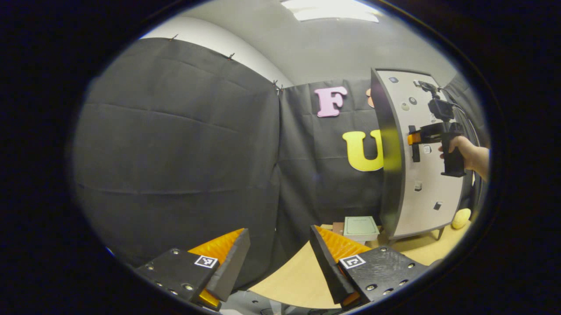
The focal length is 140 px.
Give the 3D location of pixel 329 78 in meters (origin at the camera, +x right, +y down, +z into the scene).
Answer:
(1.030, -1.926, 2.332)

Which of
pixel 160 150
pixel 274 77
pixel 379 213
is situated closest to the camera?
pixel 160 150

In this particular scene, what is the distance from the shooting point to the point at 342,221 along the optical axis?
0.863 metres

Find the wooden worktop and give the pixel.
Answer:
[289,280]

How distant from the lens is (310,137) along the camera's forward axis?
1.064m

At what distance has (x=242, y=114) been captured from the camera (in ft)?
2.865

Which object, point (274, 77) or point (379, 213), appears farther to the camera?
point (274, 77)

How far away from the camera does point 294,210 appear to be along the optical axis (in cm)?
102.3

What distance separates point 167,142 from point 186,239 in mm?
516

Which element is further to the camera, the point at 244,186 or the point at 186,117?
the point at 244,186

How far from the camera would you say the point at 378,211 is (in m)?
0.726

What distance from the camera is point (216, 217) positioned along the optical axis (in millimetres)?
627

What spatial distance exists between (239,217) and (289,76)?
3.045m

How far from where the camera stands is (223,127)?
74.3 centimetres

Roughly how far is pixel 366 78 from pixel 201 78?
4.429 ft

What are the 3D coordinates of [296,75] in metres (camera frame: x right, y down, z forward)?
(0.341, -2.023, 2.466)

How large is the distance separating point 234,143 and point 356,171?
2.721 ft

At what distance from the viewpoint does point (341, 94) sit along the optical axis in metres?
1.018
